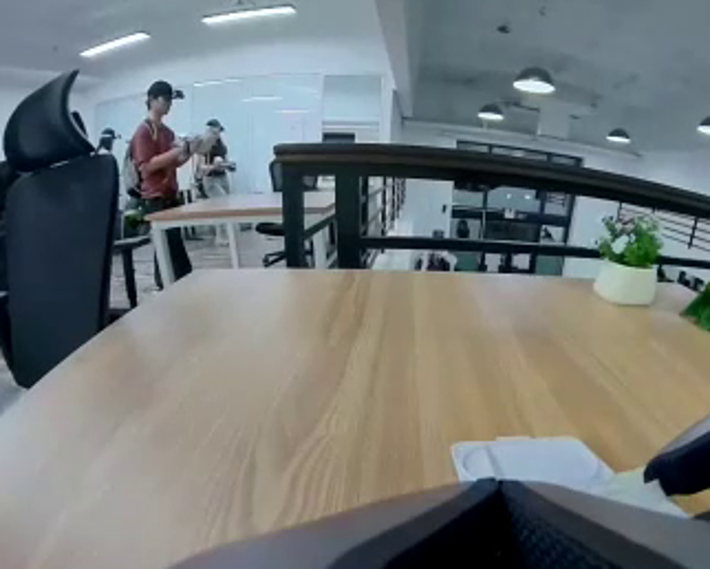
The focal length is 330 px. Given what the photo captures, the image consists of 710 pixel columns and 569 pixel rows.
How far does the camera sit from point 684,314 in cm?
41.4

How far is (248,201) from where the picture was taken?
6.830 ft

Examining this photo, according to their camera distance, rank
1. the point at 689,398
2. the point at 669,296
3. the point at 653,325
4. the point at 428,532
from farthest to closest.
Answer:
1. the point at 669,296
2. the point at 653,325
3. the point at 689,398
4. the point at 428,532

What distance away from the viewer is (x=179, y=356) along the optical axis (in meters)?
0.432

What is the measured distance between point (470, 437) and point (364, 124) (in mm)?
5475

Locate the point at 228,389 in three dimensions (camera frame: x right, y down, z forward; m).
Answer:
(-0.136, 0.105, 0.357)

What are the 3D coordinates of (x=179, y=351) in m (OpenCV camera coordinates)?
(-0.230, 0.080, 0.443)

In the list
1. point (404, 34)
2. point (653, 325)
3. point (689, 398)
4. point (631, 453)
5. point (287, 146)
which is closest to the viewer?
point (631, 453)

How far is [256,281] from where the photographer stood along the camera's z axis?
0.687 meters

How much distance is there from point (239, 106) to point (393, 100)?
2.245 m

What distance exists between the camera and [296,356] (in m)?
0.409

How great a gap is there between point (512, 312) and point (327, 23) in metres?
5.242

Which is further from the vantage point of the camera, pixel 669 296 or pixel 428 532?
pixel 669 296

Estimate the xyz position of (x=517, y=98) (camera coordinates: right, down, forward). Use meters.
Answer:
(2.723, -3.608, 5.365)

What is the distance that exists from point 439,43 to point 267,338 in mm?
5660

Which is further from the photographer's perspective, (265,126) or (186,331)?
(265,126)

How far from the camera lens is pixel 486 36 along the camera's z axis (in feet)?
13.221

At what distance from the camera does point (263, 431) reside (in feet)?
0.957

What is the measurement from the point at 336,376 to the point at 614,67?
605.4cm

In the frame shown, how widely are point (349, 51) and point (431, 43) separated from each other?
127.3 centimetres

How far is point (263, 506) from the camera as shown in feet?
0.712

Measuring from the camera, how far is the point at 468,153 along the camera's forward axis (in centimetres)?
76.8

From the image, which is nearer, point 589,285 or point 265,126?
point 589,285
